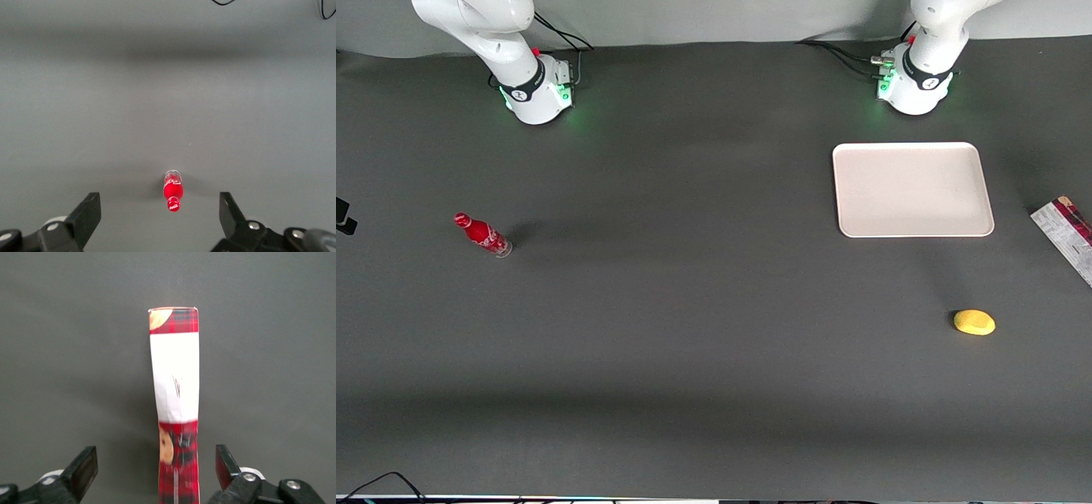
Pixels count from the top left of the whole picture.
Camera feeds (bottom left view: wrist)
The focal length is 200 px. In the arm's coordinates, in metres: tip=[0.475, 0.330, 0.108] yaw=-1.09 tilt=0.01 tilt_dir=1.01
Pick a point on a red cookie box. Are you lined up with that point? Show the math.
Red cookie box: at (175, 409)
Where the gripper would land: (156, 431)
Gap right in the picture ~ 0.017 m
Gap up in the picture ~ 0.024 m
Picture right, in the arm's axes = (cos(yaw), sin(yaw)) = (cos(-1.09), sin(-1.09)) = (0.462, -0.887)
Picture up, in the arm's axes = (-sin(yaw), cos(yaw)) = (0.887, 0.462)
Move = gap right * picture right + gap up * picture up = 0.017 * (0.462, -0.887) + 0.024 * (0.887, 0.462) = (0.029, -0.004) m
New position = tip + move = (0.475, 0.330) + (0.029, -0.004) = (0.504, 0.326) m
Length of the move = sqrt(0.029**2 + (-0.004)**2) = 0.029 m
Lined up (within 0.02 m)? 0.029 >= 0.02, so no
